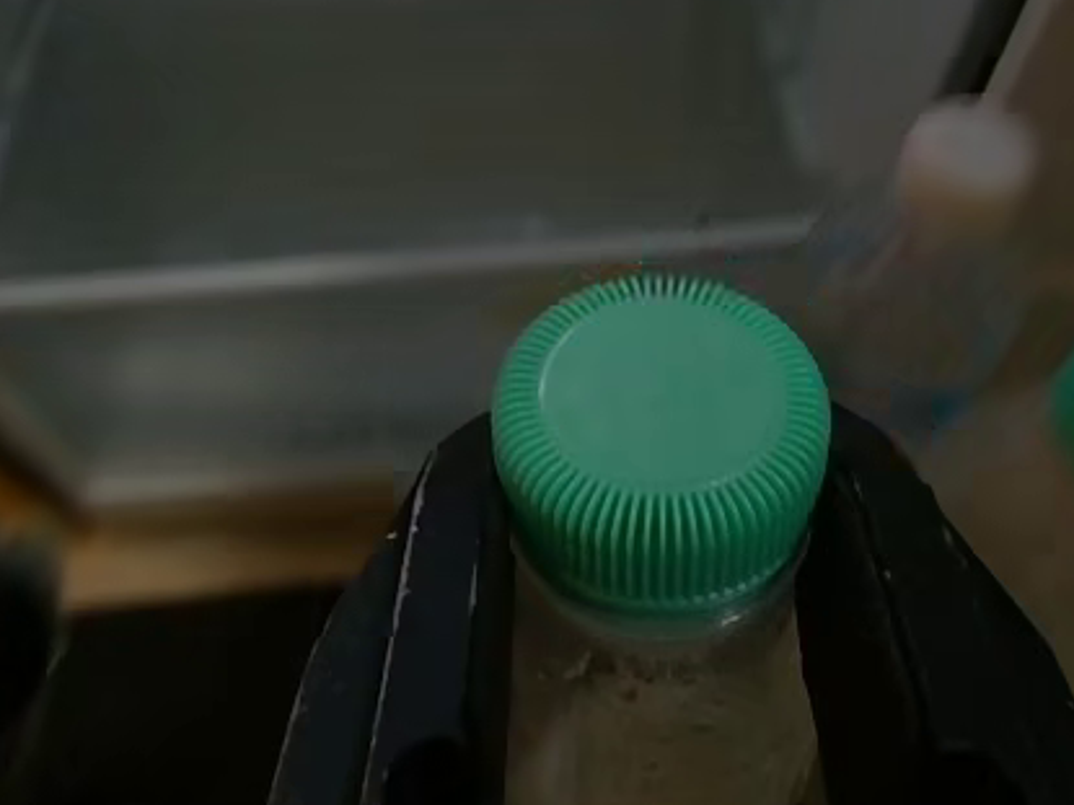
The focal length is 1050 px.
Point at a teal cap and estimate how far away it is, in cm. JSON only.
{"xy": [663, 443], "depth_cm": 8.4}
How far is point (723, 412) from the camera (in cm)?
8.6
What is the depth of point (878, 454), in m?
0.090
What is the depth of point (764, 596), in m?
0.088
